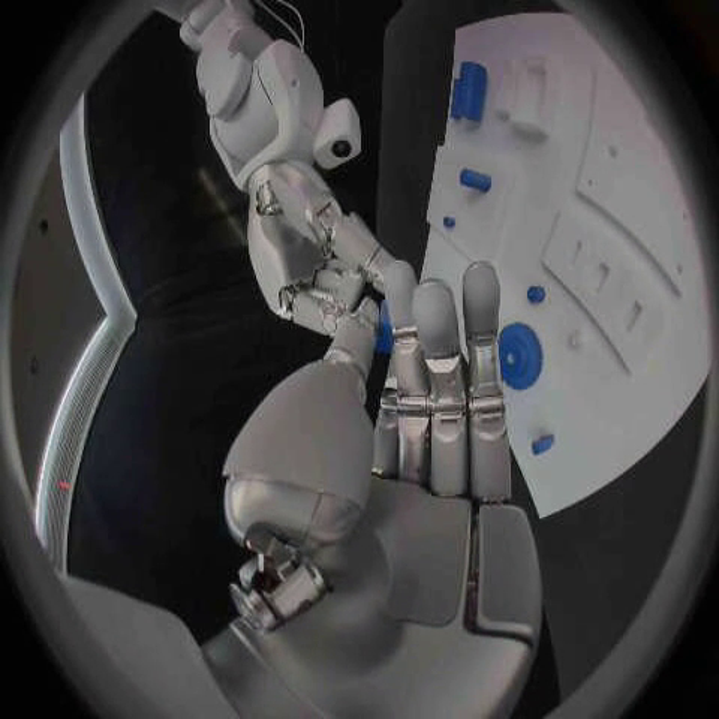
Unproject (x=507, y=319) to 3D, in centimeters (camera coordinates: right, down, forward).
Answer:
(16.3, -3.7, 20.0)

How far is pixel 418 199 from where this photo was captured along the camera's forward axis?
33.0 cm

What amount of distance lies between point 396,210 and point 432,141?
6.77 inches

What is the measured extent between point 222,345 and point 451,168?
1.029 meters

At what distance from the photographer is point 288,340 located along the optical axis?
88.0 cm

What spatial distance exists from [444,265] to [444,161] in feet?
0.417

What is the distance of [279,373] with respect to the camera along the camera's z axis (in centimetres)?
77.9

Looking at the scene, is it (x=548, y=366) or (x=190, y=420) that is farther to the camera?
(x=190, y=420)

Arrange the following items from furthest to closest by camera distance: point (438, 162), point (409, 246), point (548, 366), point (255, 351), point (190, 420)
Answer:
point (255, 351), point (190, 420), point (409, 246), point (438, 162), point (548, 366)

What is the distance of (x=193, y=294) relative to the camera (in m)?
1.053

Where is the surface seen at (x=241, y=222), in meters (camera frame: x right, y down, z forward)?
(-0.693, -0.624, 0.940)

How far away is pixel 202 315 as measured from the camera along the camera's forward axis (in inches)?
37.91

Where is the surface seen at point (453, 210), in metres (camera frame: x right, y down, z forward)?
(0.118, -0.160, 0.232)

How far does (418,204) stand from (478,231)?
17.4 centimetres

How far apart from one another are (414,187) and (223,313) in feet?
3.561

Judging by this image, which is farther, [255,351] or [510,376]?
[255,351]

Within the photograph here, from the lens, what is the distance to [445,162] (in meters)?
0.217

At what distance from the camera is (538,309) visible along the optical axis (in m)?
0.157

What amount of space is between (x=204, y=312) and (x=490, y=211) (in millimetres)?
1350

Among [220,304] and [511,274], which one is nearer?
[511,274]

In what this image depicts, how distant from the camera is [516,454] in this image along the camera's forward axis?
207mm

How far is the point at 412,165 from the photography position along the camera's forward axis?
315 millimetres

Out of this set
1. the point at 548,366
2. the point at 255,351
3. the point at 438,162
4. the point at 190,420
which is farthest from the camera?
the point at 255,351
